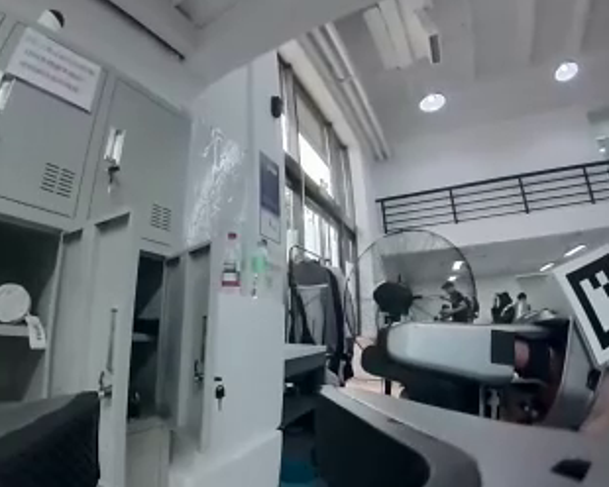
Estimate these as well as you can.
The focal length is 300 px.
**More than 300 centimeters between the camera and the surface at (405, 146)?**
yep

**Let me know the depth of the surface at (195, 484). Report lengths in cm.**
~61.3 centimeters

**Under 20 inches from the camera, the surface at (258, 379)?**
nope

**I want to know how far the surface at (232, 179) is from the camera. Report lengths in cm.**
~117.1 centimeters

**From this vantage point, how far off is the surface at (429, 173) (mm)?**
~6340 millimeters

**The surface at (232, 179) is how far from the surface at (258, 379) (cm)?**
~77.5 centimeters

